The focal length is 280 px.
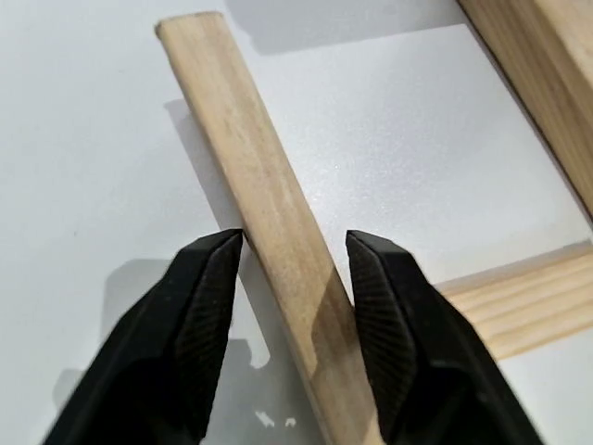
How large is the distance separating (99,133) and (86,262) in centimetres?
5.4

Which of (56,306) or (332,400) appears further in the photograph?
(56,306)

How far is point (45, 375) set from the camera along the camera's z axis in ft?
0.343

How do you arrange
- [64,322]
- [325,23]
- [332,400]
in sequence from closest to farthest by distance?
[332,400]
[64,322]
[325,23]

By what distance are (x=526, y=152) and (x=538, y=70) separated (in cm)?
3.7

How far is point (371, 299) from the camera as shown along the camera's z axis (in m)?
0.073

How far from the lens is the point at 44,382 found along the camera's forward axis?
0.342ft

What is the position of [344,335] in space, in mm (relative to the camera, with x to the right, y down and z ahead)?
(15, 33, 87)

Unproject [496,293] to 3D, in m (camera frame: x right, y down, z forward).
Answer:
(0.078, 0.025, 0.108)

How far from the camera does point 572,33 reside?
0.377ft

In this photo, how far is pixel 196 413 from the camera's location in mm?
63

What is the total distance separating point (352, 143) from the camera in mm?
131

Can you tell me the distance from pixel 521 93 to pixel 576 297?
10.1 centimetres

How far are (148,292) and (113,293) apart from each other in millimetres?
62

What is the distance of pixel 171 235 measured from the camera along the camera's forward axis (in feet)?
0.384

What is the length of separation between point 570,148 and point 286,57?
14.2 centimetres

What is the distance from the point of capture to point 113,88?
0.121 meters

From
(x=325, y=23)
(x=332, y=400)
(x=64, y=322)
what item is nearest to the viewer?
(x=332, y=400)

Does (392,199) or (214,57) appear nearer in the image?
(214,57)

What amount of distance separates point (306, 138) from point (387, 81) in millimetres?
51

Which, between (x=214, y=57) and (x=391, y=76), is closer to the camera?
(x=214, y=57)

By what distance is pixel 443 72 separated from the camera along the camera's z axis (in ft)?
0.464

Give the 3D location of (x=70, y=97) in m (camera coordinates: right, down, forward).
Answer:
(-0.095, -0.055, 0.118)
